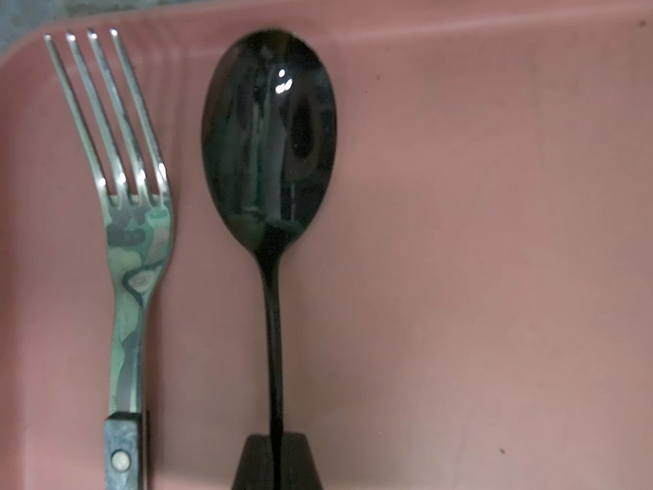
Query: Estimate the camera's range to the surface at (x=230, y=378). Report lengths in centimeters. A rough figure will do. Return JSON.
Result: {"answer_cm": 10}
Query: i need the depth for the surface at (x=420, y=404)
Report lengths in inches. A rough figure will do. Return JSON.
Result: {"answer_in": 4}
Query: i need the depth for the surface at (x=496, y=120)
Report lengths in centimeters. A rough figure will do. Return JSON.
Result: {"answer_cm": 11}
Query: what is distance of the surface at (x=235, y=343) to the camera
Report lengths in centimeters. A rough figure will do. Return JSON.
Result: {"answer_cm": 10}
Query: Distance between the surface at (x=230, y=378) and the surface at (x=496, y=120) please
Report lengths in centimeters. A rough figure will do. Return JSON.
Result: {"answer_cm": 11}
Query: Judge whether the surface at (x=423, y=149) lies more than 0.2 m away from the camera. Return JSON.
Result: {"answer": false}
